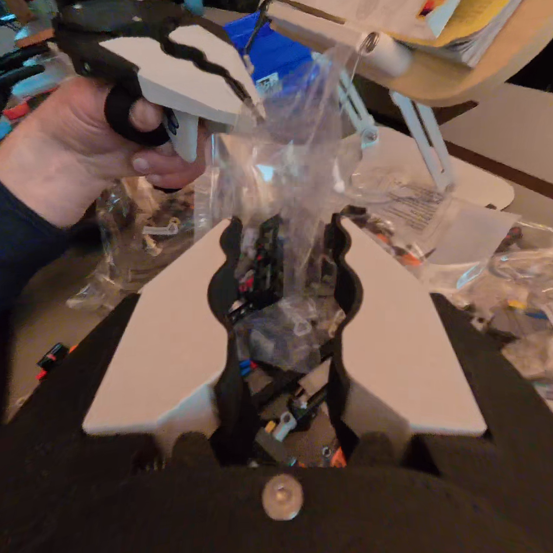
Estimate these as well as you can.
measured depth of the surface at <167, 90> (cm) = 16.7
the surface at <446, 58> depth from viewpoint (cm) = 16.7
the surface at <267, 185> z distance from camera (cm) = 13.6
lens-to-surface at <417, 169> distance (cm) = 37.7
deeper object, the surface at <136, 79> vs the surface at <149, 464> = surface at <136, 79>
